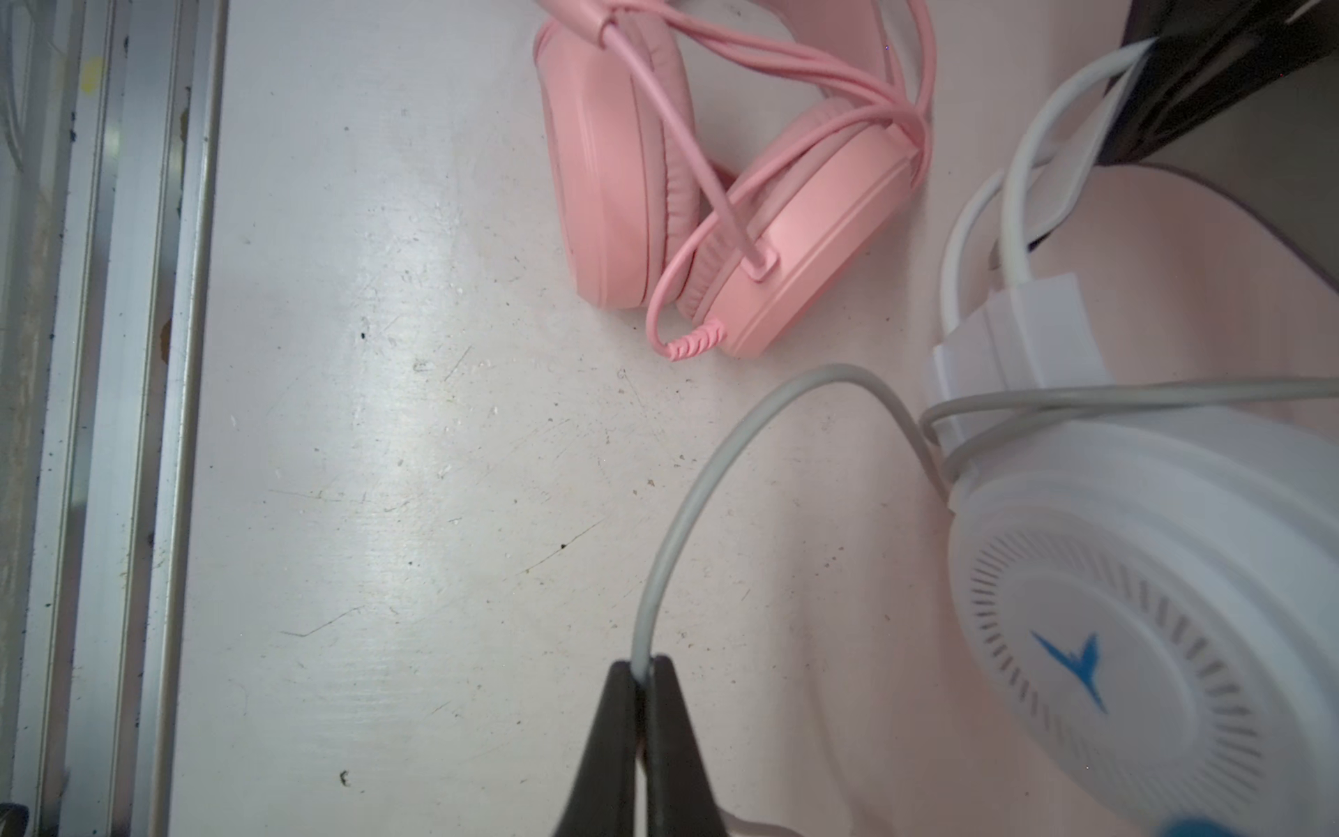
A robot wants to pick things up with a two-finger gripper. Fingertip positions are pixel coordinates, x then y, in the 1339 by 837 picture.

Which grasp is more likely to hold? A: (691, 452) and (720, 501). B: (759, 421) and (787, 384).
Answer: A

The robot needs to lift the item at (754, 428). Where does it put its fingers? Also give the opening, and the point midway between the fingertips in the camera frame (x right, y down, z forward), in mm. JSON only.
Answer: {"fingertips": [[759, 383], [787, 421]], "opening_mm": 24, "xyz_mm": [69, -7, 250]}

